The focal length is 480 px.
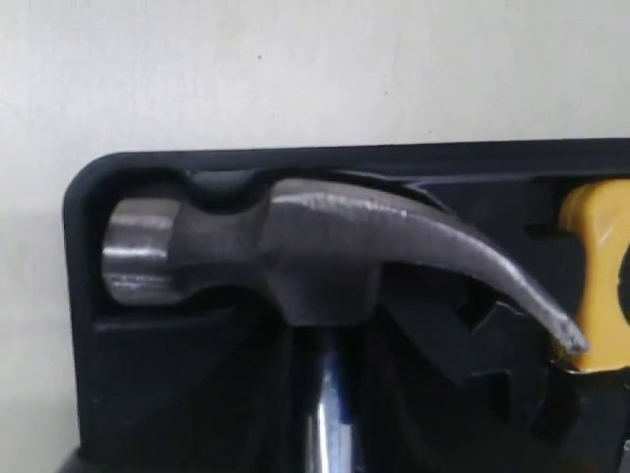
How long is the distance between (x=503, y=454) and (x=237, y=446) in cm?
3.2

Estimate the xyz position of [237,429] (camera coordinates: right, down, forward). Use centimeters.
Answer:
(-1.0, 2.8, 6.4)

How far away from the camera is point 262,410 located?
0.237 ft

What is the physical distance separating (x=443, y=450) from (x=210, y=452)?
2.8cm

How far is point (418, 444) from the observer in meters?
0.062

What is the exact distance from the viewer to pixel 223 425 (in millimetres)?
65

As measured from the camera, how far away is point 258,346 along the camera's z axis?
0.091 metres

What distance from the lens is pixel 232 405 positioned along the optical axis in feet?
0.232

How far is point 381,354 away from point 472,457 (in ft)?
0.107

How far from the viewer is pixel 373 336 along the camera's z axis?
3.83 inches

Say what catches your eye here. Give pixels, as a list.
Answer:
- hammer (315, 256)

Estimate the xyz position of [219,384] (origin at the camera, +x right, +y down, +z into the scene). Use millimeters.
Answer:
(-15, 26, 76)

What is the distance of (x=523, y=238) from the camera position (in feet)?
0.469

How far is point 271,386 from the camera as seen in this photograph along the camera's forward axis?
8.0cm
